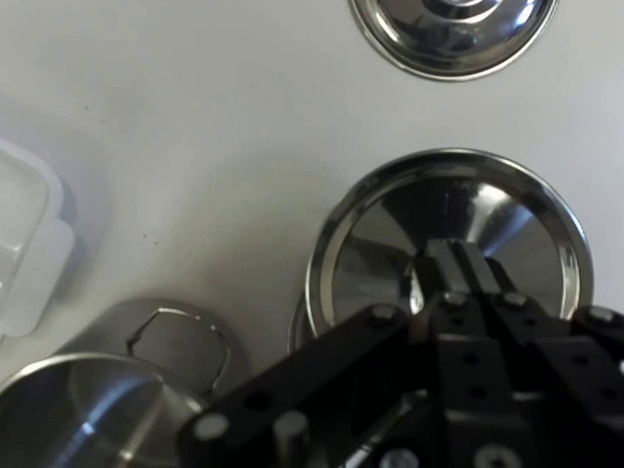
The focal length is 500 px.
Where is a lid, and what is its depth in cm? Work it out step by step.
Pixel: (449, 23)
Edge pixels: (361, 26), (543, 26)
Apparent span = 543 - 361 = 182 px
True span ≈ 8.1 cm
Depth = focal length × true span / apparent span = 500 × 8.1 / 182 = 22.3 cm
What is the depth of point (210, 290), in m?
0.239
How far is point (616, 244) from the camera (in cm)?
24.0
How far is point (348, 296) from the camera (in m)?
0.188
